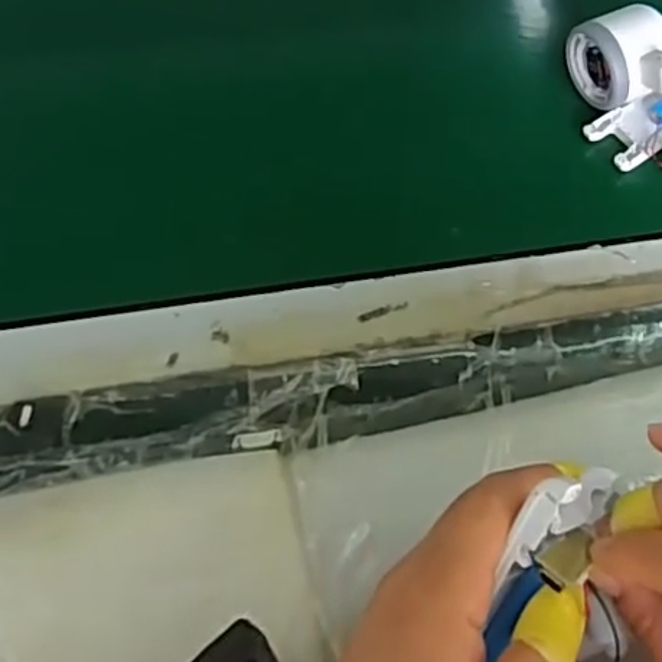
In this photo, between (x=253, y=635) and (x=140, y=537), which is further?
(x=140, y=537)

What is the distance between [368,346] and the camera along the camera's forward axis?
1.472ft

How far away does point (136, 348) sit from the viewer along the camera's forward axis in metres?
0.46

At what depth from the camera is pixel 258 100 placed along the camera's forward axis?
64.4 cm

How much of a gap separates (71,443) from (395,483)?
0.529ft

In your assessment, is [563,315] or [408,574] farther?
[563,315]

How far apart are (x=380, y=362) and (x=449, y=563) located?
17.9 cm

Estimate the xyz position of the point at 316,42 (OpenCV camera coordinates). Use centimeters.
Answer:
(-1.2, -22.9, 62.6)

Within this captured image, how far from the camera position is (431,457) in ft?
1.36

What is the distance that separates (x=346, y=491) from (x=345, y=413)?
40 mm

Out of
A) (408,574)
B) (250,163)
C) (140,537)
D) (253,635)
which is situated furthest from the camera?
(250,163)

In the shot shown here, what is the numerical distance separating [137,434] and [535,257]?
22.7 centimetres

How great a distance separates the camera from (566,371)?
42.6cm

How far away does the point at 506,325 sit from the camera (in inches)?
17.29

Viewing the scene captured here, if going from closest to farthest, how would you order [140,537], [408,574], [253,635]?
[408,574] < [253,635] < [140,537]

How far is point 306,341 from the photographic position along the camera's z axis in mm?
452

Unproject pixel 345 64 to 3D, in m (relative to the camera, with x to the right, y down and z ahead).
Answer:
(0.011, -0.214, 0.630)

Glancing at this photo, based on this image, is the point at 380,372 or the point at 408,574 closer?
the point at 408,574

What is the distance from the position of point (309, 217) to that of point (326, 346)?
0.23m

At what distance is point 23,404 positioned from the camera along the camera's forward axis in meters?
0.46

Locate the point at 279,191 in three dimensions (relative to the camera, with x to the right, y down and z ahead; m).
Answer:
(-0.039, -0.114, 0.659)

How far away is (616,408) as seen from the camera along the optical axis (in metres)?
0.40
